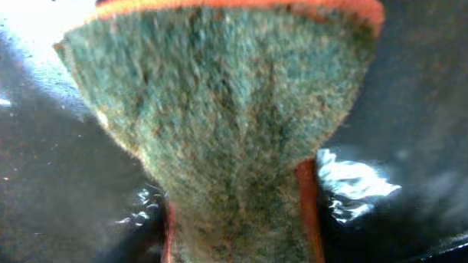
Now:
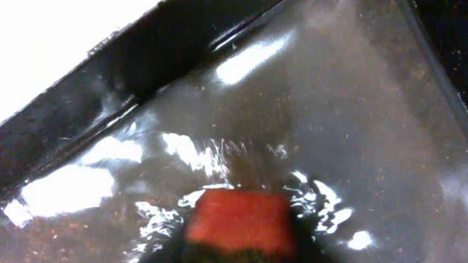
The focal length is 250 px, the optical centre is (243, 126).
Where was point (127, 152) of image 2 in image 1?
out of view
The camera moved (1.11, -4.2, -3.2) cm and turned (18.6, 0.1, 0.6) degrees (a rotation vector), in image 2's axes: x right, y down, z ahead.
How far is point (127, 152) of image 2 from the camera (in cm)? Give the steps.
Match in image 1: out of view, so can't triangulate
Depth ≈ 9.7 cm
